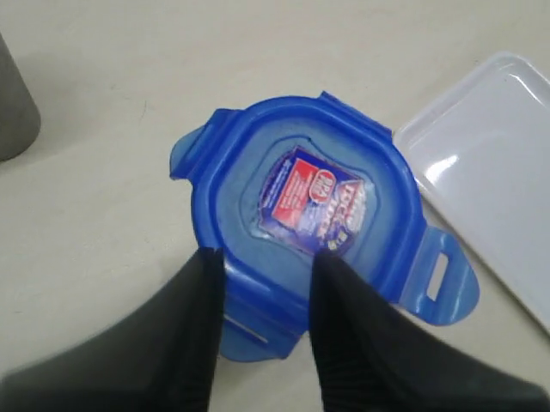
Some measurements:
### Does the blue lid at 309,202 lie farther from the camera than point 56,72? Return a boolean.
false

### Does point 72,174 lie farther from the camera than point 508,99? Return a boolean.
false

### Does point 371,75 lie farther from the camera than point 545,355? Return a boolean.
true

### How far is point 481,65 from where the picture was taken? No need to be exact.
43 centimeters or so.

